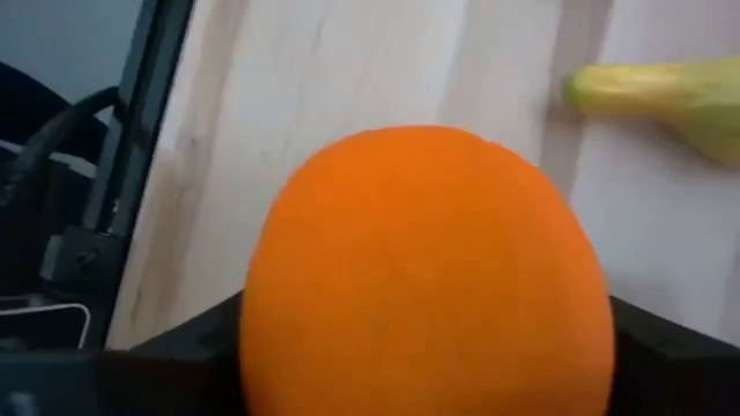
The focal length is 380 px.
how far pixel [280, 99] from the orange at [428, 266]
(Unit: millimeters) approx. 112 mm
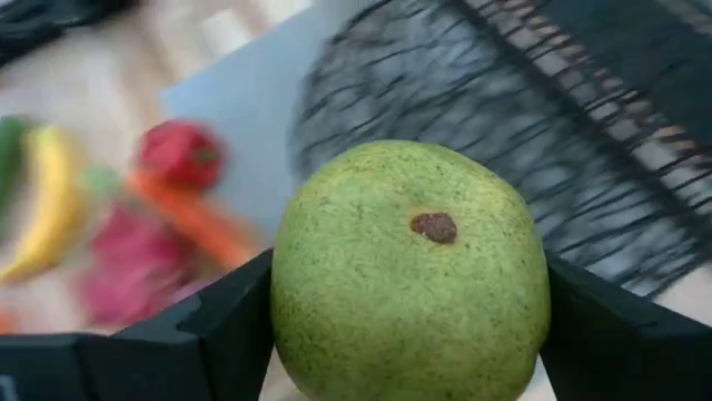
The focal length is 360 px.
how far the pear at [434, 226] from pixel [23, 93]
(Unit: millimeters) approx. 684 mm
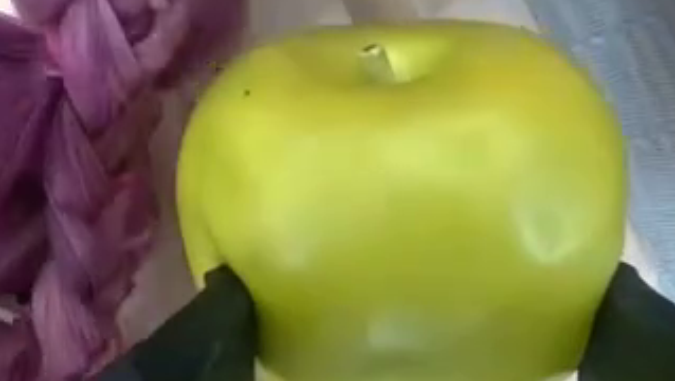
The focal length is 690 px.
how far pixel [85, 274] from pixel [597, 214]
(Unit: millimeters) approx. 84 mm
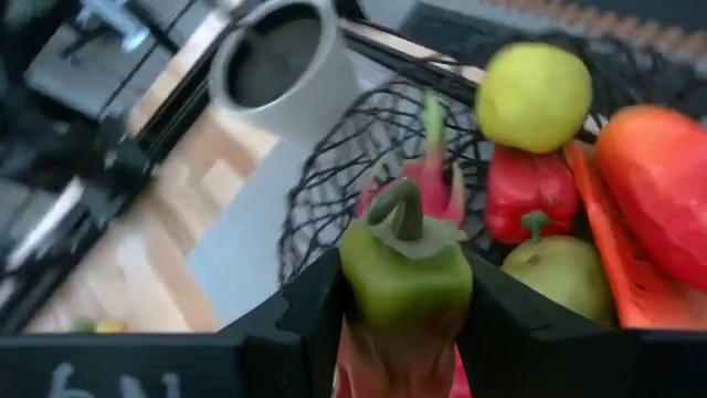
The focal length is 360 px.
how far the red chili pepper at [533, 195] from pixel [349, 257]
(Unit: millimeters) approx. 207 mm
